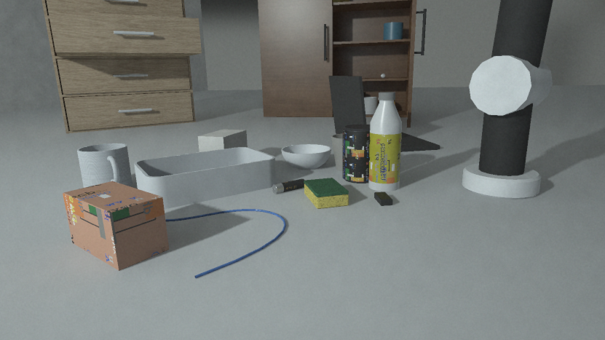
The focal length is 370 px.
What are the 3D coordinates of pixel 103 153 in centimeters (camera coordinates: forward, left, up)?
(71.2, 37.9, 3.2)

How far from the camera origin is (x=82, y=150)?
29.54 inches

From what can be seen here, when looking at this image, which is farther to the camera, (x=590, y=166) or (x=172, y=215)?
(x=590, y=166)

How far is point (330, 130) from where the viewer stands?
1.432 metres

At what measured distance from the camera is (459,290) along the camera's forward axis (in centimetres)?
37.8

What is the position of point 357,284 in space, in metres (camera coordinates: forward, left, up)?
(0.394, -0.058, -0.121)

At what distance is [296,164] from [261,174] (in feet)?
0.472

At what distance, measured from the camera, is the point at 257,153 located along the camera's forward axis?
2.646 feet

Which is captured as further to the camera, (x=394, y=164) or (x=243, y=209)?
(x=394, y=164)

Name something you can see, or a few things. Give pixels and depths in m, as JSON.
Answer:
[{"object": "bowl", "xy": [306, 159], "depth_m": 0.826}, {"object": "battery", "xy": [288, 186], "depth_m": 0.699}, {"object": "sponge", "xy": [326, 193], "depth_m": 0.609}, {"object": "can", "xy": [356, 153], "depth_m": 0.731}]

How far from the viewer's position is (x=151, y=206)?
45.4 cm

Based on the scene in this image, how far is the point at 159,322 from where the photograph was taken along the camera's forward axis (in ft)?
1.116

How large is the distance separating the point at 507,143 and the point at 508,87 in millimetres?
96

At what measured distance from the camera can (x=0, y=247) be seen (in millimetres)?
502

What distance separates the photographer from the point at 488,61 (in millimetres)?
617

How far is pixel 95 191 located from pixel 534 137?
1.233m

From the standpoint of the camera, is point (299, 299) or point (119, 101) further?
point (119, 101)

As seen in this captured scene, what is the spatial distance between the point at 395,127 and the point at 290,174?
0.267 metres
